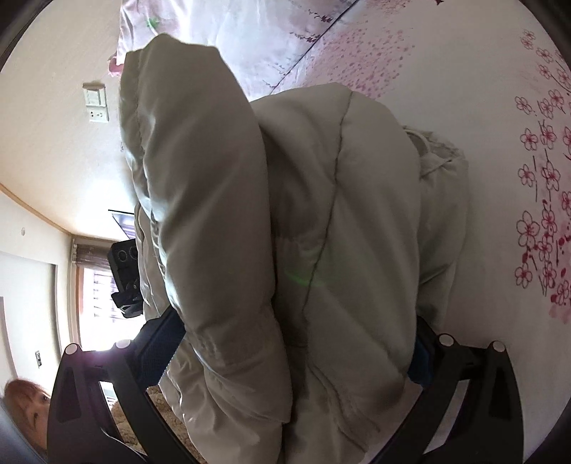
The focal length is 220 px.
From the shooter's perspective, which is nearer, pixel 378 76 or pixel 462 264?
pixel 462 264

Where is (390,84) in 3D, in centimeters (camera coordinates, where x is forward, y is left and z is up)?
(11.8, -7.7, 10.6)

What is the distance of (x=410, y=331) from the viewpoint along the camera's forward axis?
0.062 meters

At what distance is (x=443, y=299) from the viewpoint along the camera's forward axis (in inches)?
3.13

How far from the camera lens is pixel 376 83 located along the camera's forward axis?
0.130 meters

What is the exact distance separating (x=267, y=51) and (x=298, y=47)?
0.045m

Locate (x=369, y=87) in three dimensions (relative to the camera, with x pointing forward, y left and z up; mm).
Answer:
(136, -67, 115)

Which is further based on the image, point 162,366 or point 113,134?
point 113,134

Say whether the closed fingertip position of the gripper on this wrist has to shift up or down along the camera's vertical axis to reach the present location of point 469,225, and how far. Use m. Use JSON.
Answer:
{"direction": "up", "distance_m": 0.040}

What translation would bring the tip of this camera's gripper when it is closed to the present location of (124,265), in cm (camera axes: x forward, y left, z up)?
(13.4, 23.7, -1.3)

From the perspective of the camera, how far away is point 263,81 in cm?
26.8

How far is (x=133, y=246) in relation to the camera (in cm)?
29.1

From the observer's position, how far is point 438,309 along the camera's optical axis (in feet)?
0.263

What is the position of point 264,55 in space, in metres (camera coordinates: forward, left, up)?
(0.217, 0.024, 0.229)

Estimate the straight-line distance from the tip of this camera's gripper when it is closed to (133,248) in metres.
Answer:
0.286

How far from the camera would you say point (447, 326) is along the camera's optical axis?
76 millimetres

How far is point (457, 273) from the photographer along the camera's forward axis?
0.252ft

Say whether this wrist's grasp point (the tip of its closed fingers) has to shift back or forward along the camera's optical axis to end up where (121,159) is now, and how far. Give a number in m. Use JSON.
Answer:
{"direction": "forward", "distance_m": 0.583}

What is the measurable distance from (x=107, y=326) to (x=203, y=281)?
3.508 m

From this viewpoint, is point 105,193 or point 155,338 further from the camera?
point 105,193

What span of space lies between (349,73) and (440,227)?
16.4 centimetres

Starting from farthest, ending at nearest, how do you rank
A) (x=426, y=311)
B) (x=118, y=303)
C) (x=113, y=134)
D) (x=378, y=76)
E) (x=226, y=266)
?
(x=113, y=134) > (x=118, y=303) > (x=378, y=76) > (x=426, y=311) > (x=226, y=266)

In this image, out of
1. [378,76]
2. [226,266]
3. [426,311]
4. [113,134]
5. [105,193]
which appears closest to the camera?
[226,266]

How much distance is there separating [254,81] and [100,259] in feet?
9.567

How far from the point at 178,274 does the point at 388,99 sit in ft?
0.529

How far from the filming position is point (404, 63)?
0.105 meters

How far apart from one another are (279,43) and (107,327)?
355.1 cm
